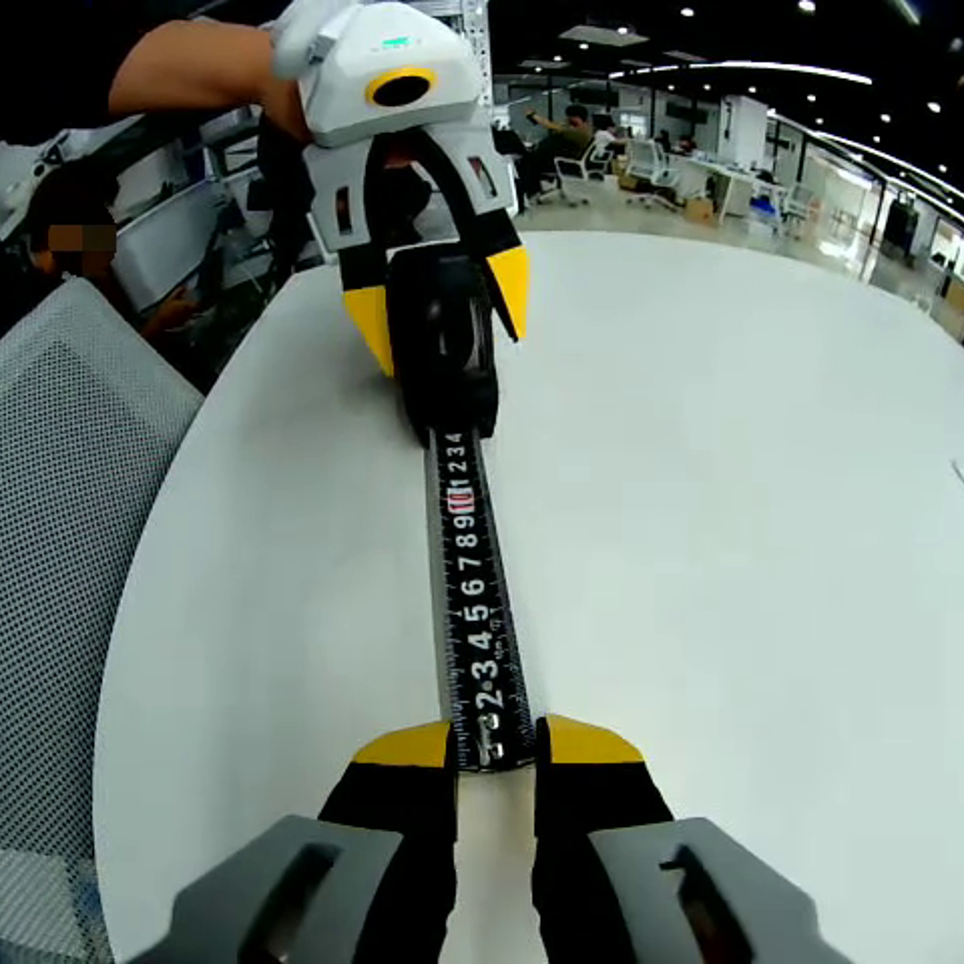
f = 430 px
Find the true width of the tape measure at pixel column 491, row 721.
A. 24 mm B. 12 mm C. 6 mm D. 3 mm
A

